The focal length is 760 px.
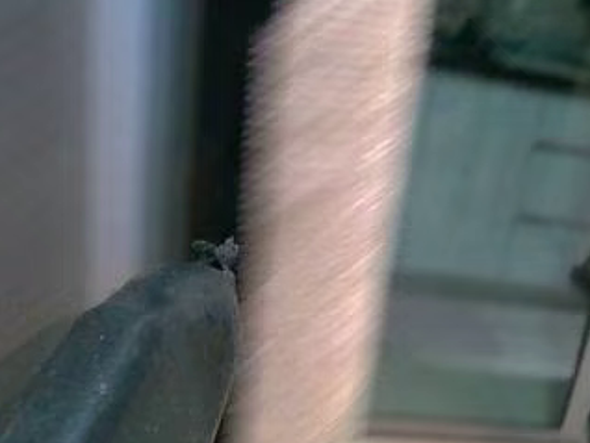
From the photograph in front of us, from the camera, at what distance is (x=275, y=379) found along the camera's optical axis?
0.390ft

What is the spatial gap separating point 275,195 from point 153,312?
3.3cm

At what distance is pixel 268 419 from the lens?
124mm

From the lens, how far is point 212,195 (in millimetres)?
111

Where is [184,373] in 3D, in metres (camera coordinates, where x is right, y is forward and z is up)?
(-0.011, 0.083, -0.016)

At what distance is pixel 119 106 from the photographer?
0.12 meters

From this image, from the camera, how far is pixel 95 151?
0.11 meters

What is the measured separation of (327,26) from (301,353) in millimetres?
50

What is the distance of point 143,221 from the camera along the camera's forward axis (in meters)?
0.12

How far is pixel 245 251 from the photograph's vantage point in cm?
11.1

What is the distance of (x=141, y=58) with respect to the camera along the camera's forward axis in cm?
10.0

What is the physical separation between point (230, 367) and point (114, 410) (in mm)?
32

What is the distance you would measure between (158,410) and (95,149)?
4.8 centimetres

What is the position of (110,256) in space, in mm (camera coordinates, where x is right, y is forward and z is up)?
(-27, 116, -5)

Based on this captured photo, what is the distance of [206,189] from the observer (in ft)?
0.36

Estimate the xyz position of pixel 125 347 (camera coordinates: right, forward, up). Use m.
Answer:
(-0.016, 0.075, -0.012)
